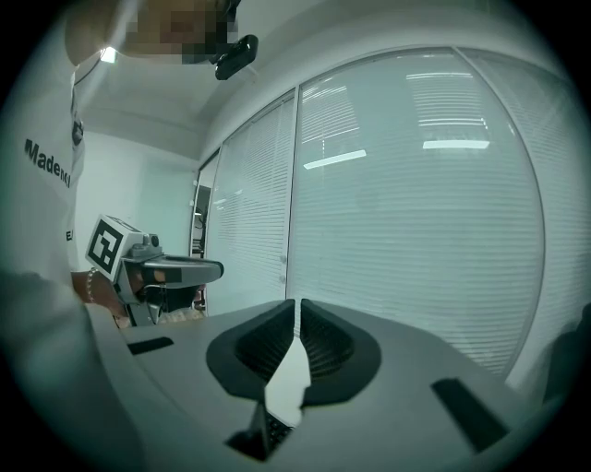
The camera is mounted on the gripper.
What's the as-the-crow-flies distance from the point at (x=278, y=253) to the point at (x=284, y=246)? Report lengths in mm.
approx 52 millimeters
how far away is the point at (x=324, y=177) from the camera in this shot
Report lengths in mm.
Around 566 millimeters.
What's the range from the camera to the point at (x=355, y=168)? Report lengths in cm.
I'd say 49.1 centimeters.
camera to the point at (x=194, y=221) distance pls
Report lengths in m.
Maybe 1.562 meters.
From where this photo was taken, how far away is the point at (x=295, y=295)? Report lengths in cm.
That's 61.6 centimeters.
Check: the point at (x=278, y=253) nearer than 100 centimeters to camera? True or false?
true
